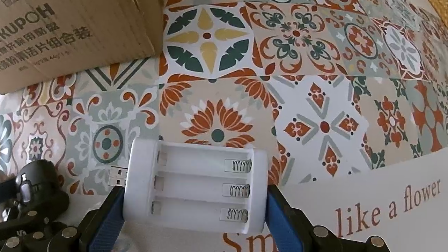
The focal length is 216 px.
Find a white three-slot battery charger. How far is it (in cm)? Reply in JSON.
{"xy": [194, 185], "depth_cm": 11.1}
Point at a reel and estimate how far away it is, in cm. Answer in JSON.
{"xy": [38, 175], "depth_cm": 14.3}
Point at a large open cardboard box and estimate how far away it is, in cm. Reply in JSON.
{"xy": [62, 14], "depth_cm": 11.7}
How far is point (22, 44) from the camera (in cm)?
13.3
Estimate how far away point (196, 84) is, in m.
0.18
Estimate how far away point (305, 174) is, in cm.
14.6
